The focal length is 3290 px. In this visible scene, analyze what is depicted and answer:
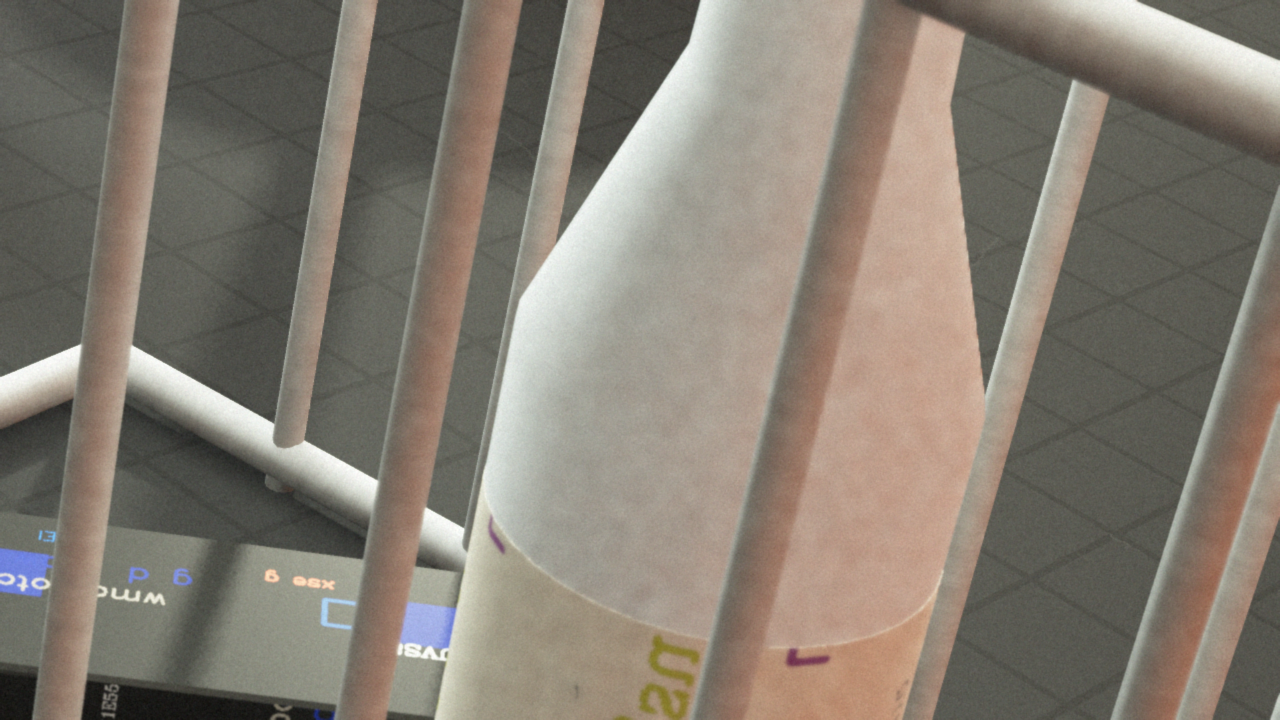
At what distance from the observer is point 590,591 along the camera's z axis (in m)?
0.398

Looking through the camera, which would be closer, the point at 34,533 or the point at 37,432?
the point at 34,533

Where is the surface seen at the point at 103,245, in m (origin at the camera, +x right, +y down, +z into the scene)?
(-0.064, -0.014, 0.391)

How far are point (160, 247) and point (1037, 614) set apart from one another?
0.205m

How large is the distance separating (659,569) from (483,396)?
0.286 metres

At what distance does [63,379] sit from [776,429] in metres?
0.316

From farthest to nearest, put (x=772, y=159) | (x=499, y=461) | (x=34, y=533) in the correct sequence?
(x=34, y=533)
(x=499, y=461)
(x=772, y=159)

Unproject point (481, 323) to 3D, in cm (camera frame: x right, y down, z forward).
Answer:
(-3.4, -0.8, 70.3)

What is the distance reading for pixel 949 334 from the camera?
39.5cm

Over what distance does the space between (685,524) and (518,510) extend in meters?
0.025

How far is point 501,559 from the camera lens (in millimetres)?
409

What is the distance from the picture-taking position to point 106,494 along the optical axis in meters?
0.408

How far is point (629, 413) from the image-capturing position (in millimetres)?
387

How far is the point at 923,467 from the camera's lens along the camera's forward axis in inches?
15.50

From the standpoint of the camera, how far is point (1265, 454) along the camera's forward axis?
1.650ft

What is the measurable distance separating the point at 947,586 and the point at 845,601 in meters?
0.150

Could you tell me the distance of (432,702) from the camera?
20.02 inches

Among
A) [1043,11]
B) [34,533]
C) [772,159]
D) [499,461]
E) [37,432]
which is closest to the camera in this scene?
[1043,11]

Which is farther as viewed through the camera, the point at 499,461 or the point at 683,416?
the point at 499,461

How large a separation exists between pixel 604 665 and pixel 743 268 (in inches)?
2.12

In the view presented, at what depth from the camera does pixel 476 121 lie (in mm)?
354

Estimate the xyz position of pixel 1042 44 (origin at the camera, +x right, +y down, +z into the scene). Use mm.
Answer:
(38, -30, 309)
